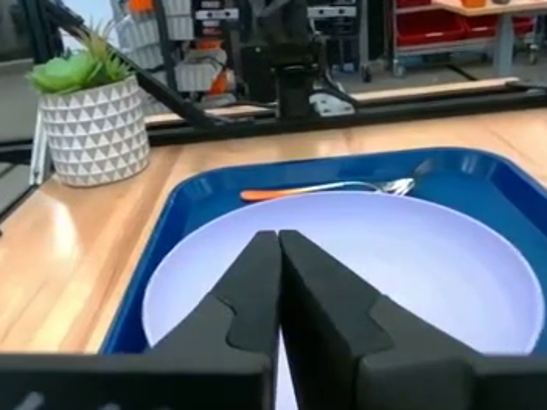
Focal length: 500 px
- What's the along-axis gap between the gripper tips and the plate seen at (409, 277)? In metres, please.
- 0.217m.
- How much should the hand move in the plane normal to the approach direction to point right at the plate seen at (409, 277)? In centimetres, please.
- Right: 12.2cm, down: 14.9cm.
